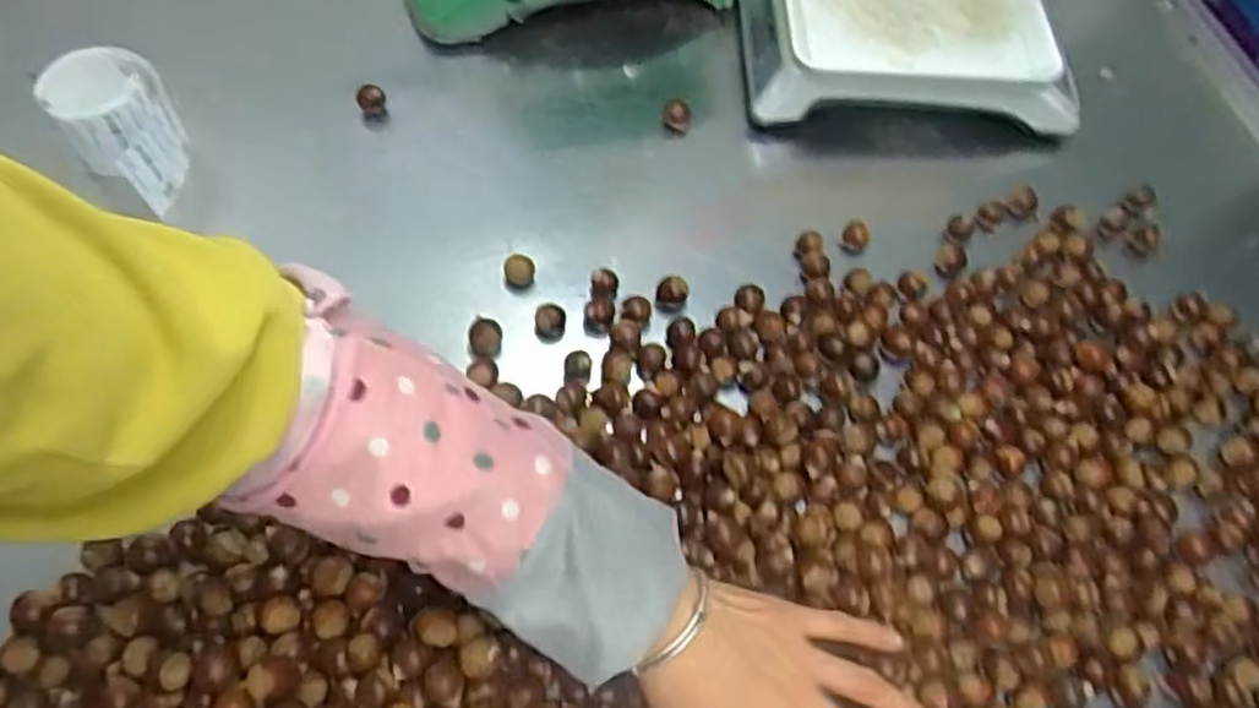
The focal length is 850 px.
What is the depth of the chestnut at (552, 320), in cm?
61.9
